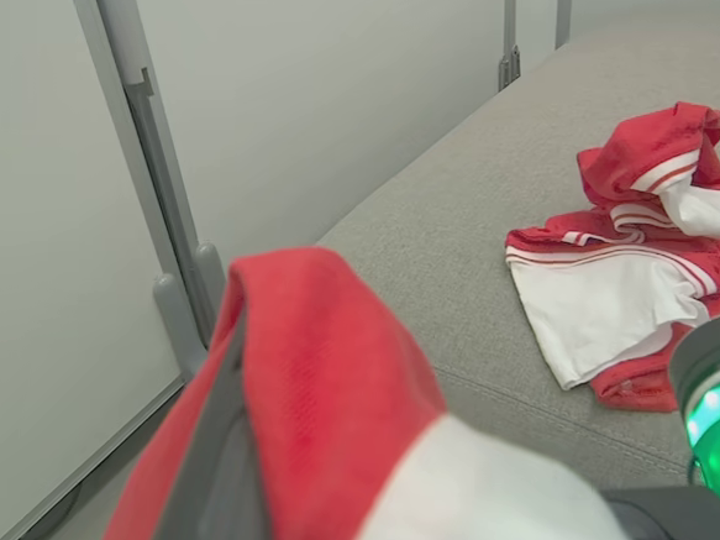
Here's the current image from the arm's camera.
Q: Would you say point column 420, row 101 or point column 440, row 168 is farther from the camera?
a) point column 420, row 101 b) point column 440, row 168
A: a
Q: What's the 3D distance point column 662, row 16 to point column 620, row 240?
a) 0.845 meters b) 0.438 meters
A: a
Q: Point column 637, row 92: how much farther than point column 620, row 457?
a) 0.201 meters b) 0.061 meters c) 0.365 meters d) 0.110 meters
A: c
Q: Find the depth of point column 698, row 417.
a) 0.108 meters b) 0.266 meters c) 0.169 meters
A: c
